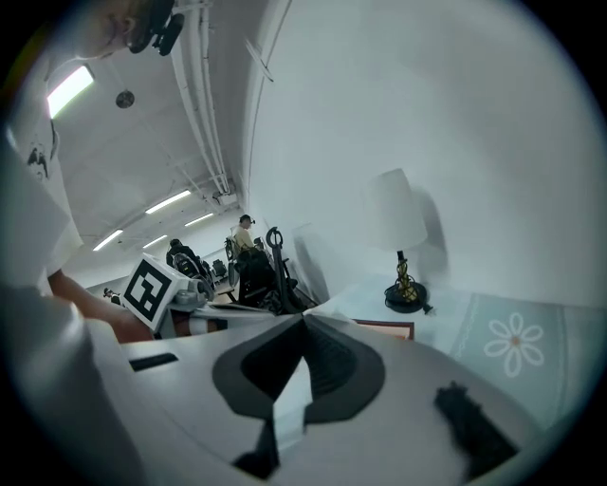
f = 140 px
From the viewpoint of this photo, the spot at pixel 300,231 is 1237mm away.
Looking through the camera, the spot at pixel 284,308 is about 1019mm away.
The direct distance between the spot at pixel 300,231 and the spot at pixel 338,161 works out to 752mm.
